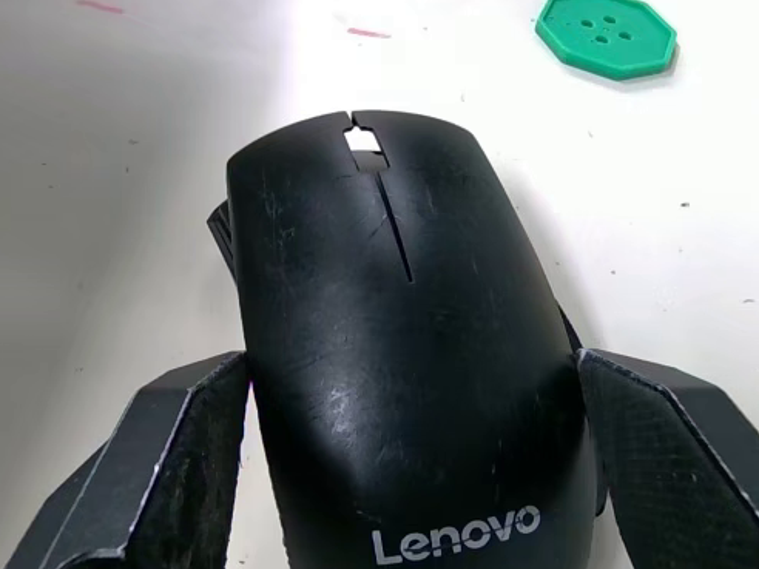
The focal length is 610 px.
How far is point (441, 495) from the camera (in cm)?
9.1
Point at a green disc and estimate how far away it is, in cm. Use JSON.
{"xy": [600, 31], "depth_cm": 21.5}
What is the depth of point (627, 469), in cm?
8.6
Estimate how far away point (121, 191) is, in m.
0.167
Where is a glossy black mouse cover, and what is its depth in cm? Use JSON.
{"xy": [409, 355], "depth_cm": 10.1}
